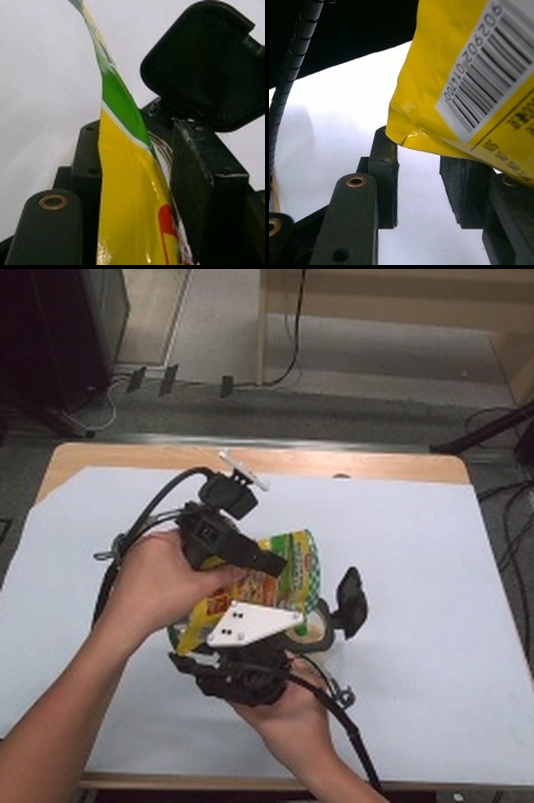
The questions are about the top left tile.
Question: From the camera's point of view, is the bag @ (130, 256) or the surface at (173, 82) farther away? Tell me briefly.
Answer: The surface at (173, 82) is more distant.

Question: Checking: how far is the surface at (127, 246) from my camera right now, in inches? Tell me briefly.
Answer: 3.4 inches or so.

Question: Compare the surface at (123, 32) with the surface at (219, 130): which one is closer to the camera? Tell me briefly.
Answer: Closer: the surface at (219, 130)

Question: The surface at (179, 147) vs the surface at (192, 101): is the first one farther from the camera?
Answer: No.

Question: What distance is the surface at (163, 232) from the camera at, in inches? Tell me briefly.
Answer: Its depth is about 3.5 inches.

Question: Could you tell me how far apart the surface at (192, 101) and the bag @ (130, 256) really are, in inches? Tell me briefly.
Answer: Around 5.8 inches, point to point.

